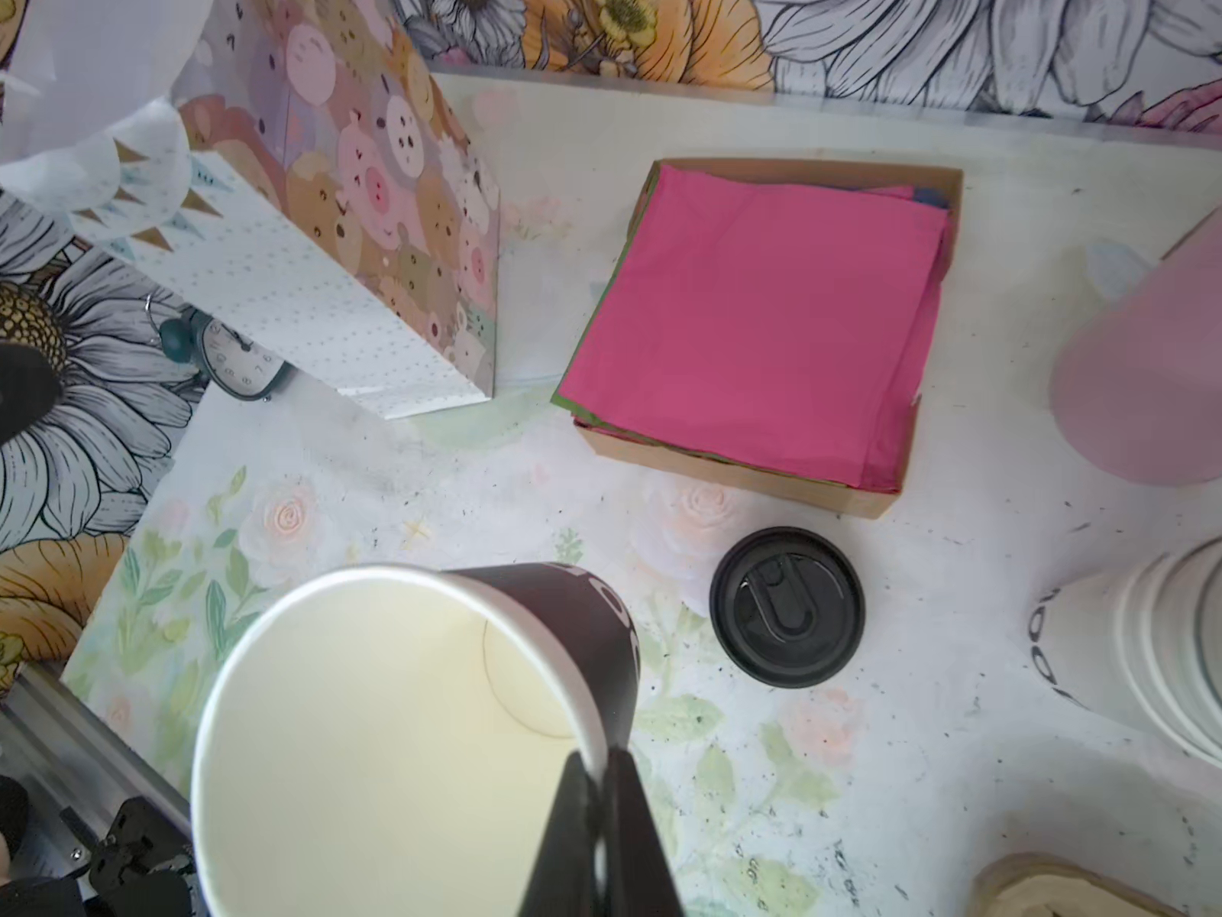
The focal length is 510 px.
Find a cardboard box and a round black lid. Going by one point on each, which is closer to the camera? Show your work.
Cardboard box: at (830, 173), depth ≈ 35.8 cm
Round black lid: at (784, 587), depth ≈ 31.1 cm
Comparison: 31.1 < 35.8
Answer: round black lid
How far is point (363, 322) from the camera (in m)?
0.333
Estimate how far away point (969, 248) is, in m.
0.370
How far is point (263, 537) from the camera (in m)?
0.480
